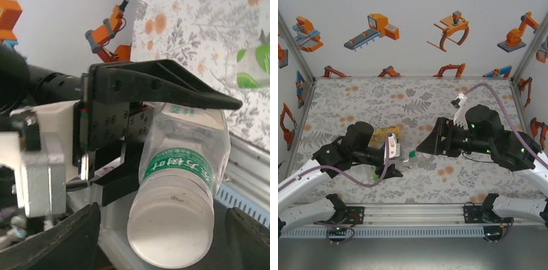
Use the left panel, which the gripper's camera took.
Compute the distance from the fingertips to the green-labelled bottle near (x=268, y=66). 321 mm.
